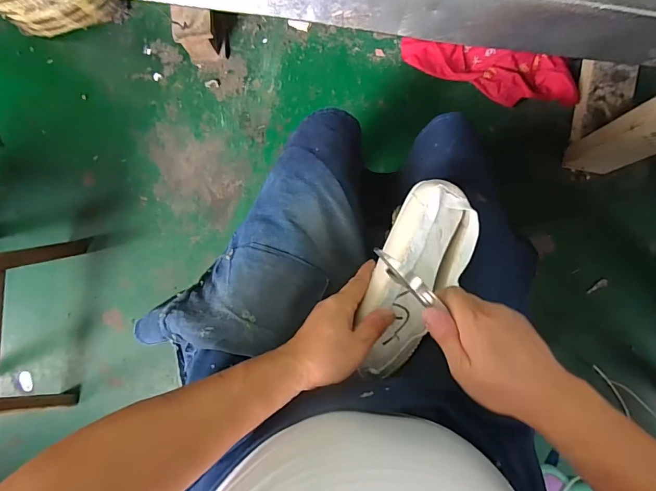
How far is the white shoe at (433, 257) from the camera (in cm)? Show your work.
Edges: (454, 184), (368, 373)
Physical span across the line of sight ≈ 22.2 cm
Apparent span = √((454 − 368)² + (373 − 184)²) = 208 px
Focal length ≈ 400 px
Depth = focal length × physical span / apparent span = 400 × 22.2 / 208 = 42.7 cm
